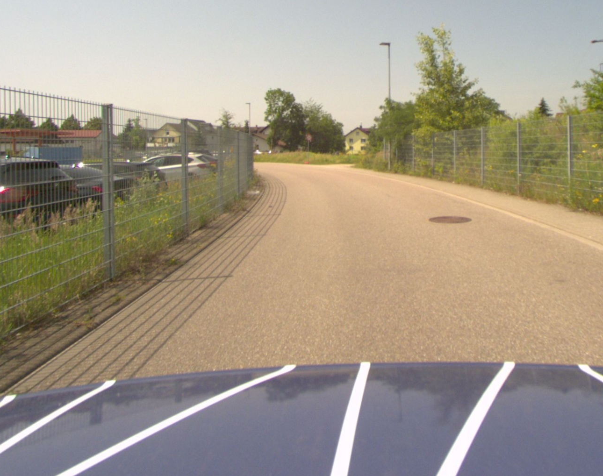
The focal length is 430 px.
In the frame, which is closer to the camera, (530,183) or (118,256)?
(118,256)

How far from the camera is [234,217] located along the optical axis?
11.0 m

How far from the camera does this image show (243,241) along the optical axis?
325 inches

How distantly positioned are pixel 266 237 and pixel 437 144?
1229cm

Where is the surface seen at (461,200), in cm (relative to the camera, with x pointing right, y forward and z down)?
(470, 1193, -103)

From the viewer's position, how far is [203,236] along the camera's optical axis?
8.76m

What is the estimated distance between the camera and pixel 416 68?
62.5 feet

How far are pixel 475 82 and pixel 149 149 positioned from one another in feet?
54.3

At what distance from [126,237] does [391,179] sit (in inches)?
618

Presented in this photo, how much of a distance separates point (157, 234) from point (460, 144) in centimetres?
1491

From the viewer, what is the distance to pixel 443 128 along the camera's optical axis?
18.5 metres

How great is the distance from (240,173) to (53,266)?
8.54 meters

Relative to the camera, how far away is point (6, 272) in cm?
510

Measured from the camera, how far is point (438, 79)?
18594mm

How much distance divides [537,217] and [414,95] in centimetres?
1223

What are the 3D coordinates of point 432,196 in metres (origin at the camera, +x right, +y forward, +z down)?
(4.31, 13.42, -1.29)

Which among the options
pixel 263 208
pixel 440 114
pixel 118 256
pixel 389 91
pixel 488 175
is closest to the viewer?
pixel 118 256

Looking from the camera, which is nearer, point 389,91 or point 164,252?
point 164,252

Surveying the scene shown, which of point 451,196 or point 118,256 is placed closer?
point 118,256

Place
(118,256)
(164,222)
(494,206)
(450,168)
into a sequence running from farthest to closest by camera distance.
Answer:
(450,168) > (494,206) > (164,222) > (118,256)

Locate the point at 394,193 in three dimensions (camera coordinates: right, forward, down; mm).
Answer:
(3328, 14587, -1492)

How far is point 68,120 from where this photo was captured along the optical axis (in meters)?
4.56

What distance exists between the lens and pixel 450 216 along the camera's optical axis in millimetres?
9653
